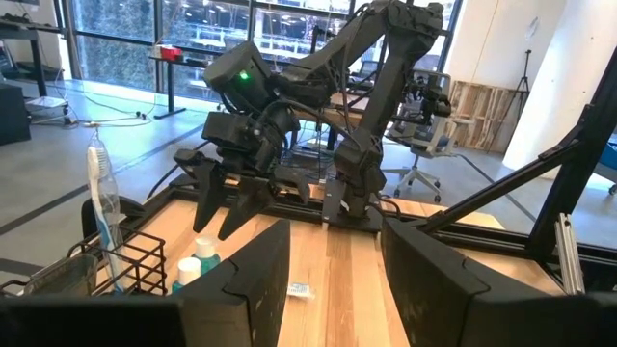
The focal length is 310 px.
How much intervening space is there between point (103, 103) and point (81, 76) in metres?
0.93

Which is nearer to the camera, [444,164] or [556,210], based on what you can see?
[556,210]

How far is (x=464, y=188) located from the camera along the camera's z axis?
3.35 m

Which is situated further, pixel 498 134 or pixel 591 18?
pixel 498 134

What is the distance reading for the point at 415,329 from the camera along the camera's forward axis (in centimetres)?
8.0

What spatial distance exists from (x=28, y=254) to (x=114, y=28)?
4.01m

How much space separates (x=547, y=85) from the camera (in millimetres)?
3671

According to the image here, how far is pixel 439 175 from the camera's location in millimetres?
3614

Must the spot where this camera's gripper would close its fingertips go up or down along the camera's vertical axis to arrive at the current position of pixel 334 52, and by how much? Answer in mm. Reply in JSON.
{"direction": "up", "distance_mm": 201}

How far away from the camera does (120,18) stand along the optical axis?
4.36 m

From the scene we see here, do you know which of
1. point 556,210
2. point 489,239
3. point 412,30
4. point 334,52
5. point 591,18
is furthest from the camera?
point 591,18

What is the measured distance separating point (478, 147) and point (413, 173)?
238.2 centimetres

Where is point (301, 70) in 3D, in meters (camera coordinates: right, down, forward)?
(-0.013, -0.150, 0.442)

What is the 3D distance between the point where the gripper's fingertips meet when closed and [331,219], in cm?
49.6

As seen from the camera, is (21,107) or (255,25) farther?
(255,25)

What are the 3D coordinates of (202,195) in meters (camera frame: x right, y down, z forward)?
(-0.131, 0.023, 0.381)

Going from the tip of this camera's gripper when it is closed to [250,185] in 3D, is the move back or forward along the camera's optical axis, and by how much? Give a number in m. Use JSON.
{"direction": "forward", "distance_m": 0.257}

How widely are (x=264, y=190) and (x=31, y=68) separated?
4.74 m

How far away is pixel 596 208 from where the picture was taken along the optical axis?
3162 mm

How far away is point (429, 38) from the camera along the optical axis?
1.724 feet

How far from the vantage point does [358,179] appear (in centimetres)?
57.5

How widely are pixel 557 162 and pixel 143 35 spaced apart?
16.984ft

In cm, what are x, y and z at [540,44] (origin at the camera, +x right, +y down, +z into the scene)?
(320.5, -183.7, 430.4)

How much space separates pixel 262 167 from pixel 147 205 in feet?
0.96

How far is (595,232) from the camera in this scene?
8.708 ft

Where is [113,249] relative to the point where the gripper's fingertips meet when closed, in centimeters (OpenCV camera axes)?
(-21.0, 5.5, 20.4)

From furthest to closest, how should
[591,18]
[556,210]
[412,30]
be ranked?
1. [591,18]
2. [556,210]
3. [412,30]
